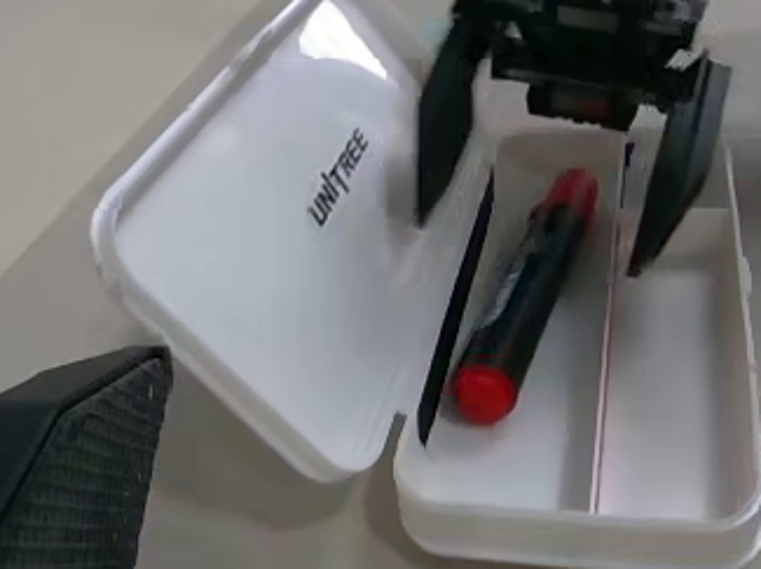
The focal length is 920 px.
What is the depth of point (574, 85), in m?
0.28
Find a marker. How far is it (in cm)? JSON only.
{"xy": [502, 345], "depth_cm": 25.2}
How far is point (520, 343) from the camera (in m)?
0.26
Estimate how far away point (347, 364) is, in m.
0.24
